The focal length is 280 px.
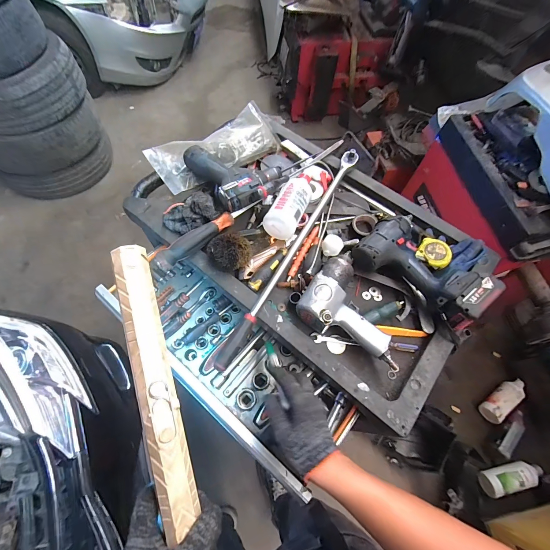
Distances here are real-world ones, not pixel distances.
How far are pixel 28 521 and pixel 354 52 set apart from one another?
261.8 cm

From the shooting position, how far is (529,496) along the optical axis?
114.2 centimetres

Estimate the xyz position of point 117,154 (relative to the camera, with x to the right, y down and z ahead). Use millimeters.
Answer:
(-1099, -840, 1981)

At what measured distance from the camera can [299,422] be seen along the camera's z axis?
0.421m

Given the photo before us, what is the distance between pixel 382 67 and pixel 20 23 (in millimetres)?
2114

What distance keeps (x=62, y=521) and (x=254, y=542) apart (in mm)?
830

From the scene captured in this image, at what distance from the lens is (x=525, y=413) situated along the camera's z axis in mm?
1322

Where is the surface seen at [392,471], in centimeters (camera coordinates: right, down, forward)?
(49.7, 83.4, 120.4)

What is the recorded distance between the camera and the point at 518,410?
1348mm

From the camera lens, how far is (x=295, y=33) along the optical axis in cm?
188.4

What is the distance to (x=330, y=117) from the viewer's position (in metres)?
2.104

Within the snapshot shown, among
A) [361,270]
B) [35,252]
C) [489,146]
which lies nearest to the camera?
[361,270]

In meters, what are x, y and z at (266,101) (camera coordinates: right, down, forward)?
(-0.075, -1.514, 2.474)

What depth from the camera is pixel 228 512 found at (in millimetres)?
1136

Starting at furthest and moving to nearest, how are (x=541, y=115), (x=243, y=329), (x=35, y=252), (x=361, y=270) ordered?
(x=35, y=252) → (x=541, y=115) → (x=361, y=270) → (x=243, y=329)

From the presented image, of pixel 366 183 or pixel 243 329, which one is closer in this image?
pixel 243 329

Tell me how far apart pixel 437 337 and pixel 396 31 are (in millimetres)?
2163

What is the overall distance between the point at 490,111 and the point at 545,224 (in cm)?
47.8

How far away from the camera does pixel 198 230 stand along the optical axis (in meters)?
0.581

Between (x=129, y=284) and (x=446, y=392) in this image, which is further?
(x=446, y=392)

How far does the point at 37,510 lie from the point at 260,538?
913 mm

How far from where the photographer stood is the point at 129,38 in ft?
6.652

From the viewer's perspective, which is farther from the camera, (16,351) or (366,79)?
(366,79)
